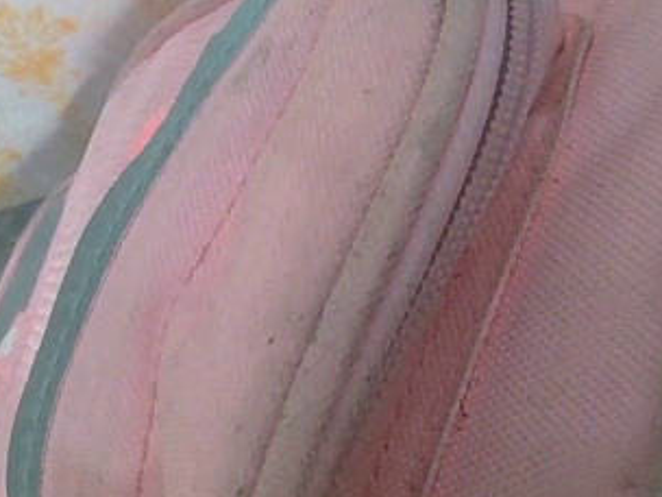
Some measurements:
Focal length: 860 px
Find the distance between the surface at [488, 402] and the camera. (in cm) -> Approx. 9.5 cm.
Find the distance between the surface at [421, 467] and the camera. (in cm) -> Approx. 9.3 cm.
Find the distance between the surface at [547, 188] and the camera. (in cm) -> Approx. 10.4 cm.
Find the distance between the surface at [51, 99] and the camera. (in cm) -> Approx. 44.3 cm.
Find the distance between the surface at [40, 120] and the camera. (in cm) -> Approx. 45.2 cm.
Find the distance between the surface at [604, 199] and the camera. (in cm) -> Approx. 10.0 cm.
